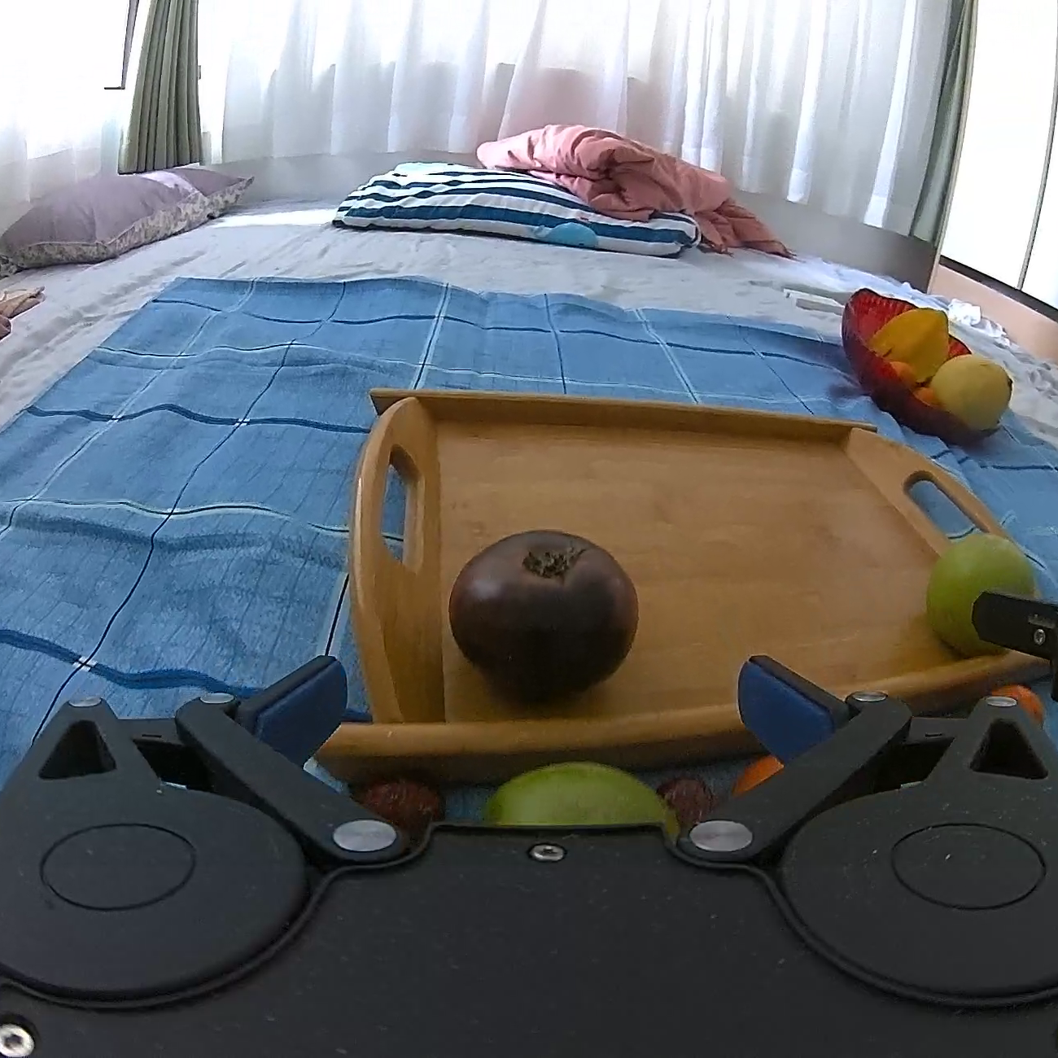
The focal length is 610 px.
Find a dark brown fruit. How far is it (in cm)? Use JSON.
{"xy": [544, 615], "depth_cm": 18.8}
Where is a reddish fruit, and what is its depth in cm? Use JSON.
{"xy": [400, 802], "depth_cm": 16.0}
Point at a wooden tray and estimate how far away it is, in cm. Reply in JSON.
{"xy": [713, 505], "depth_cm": 33.4}
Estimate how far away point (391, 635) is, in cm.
20.1
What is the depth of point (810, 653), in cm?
24.6
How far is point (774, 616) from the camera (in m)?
0.263
